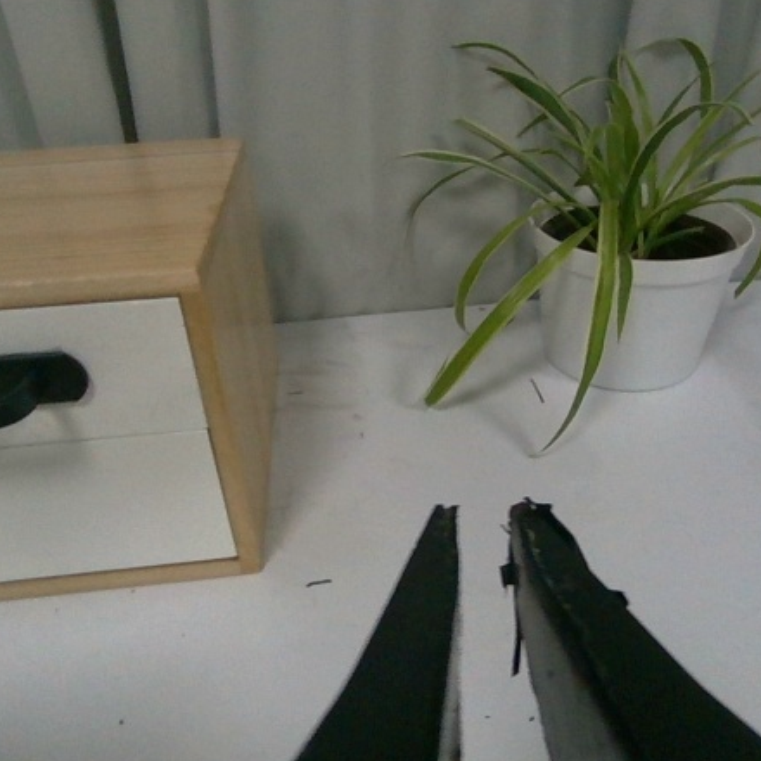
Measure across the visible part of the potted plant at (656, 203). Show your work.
Real span ≈ 29.0 cm
Endpoints: (654, 44), (660, 384)
Span in the image = √((660 − 654)² + (384 − 44)²) = 340 px
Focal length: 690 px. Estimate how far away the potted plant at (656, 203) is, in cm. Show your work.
Depth = focal length × real span ÷ span in the image = 690 × 29.0 ÷ 340 = 58.9 cm
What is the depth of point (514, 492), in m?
0.499
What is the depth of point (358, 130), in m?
0.609
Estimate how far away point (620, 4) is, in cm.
57.6
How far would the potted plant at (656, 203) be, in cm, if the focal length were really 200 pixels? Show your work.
Depth = focal length × real span ÷ span in the image = 200 × 29.0 ÷ 340 = 17.1 cm
